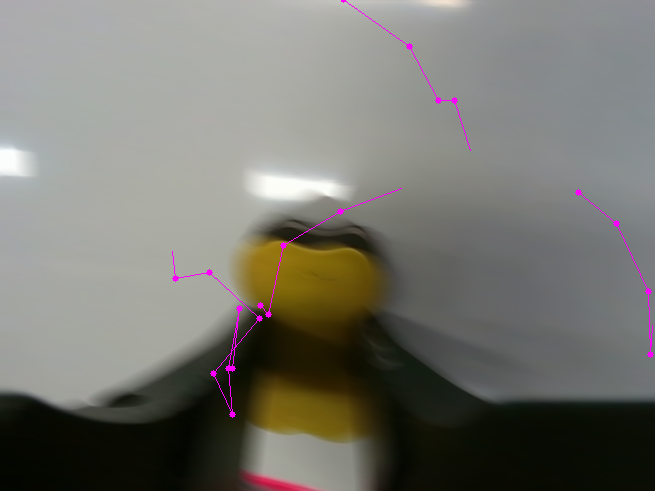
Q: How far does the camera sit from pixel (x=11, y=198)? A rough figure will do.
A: 173mm.
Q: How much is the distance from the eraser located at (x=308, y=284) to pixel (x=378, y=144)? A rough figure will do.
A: 49mm.
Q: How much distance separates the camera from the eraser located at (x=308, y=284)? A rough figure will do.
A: 125mm.
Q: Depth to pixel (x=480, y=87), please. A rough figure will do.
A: 130mm.
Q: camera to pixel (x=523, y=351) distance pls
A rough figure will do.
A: 158mm.
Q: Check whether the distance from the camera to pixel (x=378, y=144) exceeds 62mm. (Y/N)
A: Y.
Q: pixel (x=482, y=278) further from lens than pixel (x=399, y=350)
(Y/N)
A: Y.
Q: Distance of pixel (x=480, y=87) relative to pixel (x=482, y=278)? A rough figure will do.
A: 61mm.
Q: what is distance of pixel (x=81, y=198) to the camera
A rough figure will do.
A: 168mm.
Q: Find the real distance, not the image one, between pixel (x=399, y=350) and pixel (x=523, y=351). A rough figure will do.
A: 75mm.
